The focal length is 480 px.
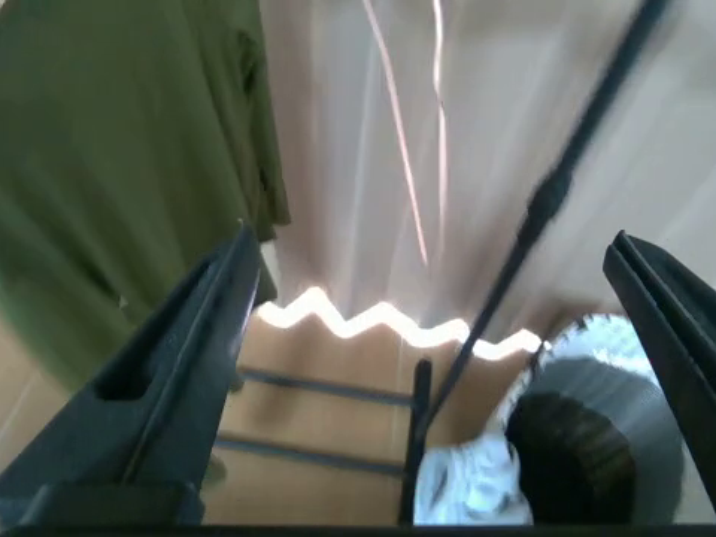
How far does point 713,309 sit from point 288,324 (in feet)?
3.79

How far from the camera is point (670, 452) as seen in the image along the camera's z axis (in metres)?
0.86

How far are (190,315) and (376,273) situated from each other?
0.92 metres

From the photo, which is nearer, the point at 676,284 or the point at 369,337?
the point at 676,284

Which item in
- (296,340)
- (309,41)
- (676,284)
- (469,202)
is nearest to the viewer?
(676,284)

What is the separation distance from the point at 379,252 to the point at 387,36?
464 millimetres

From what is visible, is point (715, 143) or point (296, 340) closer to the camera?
point (715, 143)

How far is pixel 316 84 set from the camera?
0.69 m

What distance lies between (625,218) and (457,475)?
1.795 ft

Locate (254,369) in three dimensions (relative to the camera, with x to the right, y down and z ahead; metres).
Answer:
(-0.244, 0.243, 1.188)

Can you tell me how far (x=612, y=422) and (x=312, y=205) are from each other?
0.79 m

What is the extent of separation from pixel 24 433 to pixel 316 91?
96.3 centimetres

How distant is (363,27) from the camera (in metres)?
0.61

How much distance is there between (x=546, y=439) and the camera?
1.09m

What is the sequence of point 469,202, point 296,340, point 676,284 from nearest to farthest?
point 676,284 → point 469,202 → point 296,340

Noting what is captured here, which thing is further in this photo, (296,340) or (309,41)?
(296,340)

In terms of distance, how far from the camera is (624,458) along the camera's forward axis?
976mm

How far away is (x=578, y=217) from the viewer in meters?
0.84

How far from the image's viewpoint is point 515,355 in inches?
48.50

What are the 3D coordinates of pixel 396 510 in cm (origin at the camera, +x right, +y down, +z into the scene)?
(8.5, 52.5, 103.8)

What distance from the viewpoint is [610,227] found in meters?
0.85

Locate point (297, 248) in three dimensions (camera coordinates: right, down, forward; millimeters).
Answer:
(-122, -41, 1028)

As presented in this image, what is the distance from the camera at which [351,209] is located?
901 millimetres
